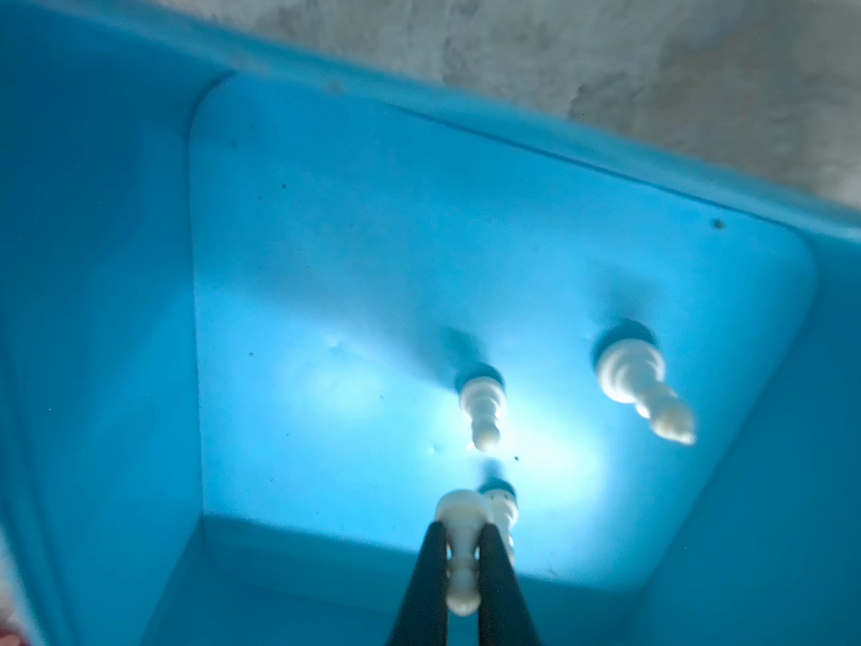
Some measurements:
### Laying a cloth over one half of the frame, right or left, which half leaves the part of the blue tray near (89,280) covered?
left

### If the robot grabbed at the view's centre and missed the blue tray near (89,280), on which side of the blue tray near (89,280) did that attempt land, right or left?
right

